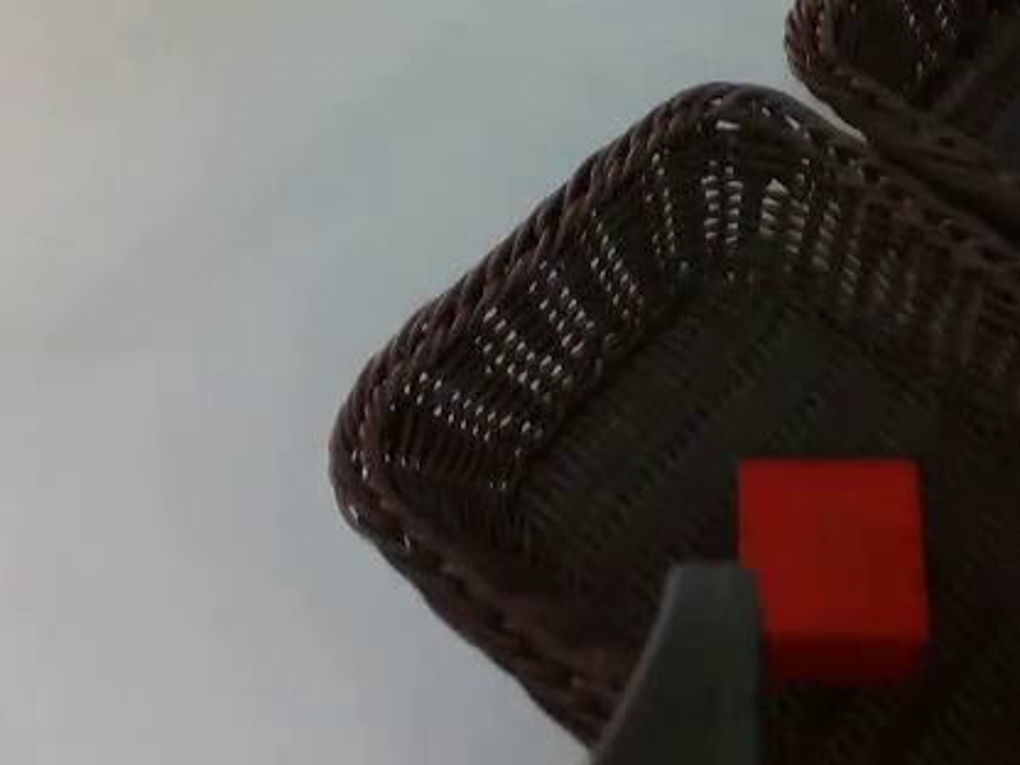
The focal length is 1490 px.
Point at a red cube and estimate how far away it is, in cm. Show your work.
Pixel: (829, 528)
Edges: (833, 459), (833, 680)
Size in pixels = 680 - 459 = 221 px
Actual size ≈ 6.2 cm
Depth = focal length * actual size / size in pixels = 1490 * 6.2 / 221 = 41.8 cm
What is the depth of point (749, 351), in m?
0.491
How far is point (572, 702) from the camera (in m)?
0.384
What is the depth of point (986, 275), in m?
0.448
